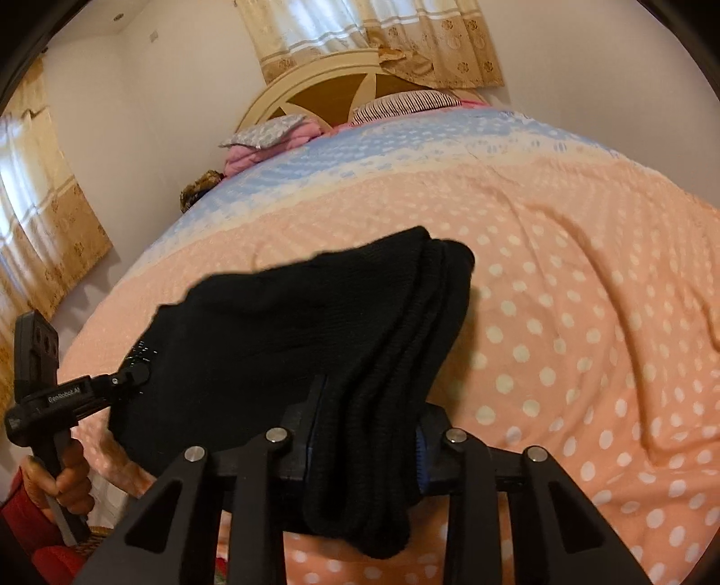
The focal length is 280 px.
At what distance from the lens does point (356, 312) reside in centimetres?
12.9

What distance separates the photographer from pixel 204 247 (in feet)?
1.367

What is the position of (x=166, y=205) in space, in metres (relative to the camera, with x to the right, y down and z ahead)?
(-1.471, -0.795, 1.544)

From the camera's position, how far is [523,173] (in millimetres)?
260

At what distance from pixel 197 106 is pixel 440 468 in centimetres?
229.2

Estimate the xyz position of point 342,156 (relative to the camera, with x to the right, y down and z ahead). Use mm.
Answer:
(-54, -388, 603)

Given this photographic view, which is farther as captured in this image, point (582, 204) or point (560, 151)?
point (560, 151)

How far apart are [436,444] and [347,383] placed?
1.63 inches

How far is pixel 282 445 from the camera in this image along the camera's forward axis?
71 millimetres

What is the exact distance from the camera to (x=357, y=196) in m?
0.322

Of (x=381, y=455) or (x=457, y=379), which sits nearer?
(x=381, y=455)

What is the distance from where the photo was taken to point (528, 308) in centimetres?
13.6

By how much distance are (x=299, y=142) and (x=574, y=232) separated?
1377 millimetres

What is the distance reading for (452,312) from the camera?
0.388ft

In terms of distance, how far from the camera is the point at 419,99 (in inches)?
43.73

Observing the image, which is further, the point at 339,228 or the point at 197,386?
the point at 339,228

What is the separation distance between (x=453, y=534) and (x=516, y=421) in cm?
7.4
